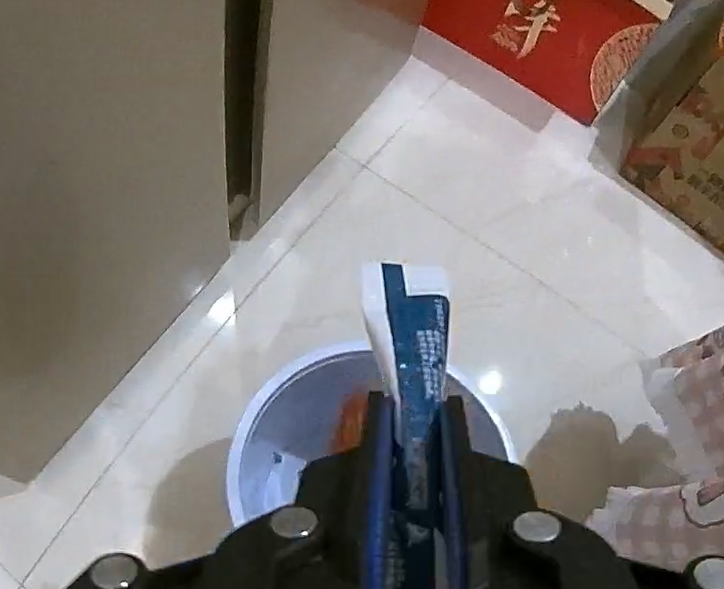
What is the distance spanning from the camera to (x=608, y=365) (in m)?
0.819

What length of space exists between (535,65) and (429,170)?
0.318 m

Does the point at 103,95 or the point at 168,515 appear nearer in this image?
the point at 103,95

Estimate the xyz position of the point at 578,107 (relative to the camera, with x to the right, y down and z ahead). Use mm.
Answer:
(404, -352, 1009)

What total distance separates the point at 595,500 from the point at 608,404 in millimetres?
146

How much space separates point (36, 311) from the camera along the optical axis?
431mm

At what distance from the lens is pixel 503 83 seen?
103.4 centimetres

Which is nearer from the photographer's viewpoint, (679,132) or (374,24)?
(374,24)

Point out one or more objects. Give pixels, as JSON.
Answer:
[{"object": "pale blue bin", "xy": [261, 430]}]

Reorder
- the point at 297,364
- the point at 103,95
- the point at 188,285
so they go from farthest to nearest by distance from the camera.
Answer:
1. the point at 188,285
2. the point at 297,364
3. the point at 103,95

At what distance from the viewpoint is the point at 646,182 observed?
0.957 meters

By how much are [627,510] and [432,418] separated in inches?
12.11

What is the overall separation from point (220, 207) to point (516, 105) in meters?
0.628

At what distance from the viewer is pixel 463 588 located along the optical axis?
6.6 centimetres

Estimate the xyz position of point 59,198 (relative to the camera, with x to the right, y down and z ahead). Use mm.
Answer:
(-220, -66, 379)

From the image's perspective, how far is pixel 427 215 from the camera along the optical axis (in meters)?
0.877

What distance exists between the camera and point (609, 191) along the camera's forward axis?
96.6 centimetres

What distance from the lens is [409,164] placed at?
91.1 cm
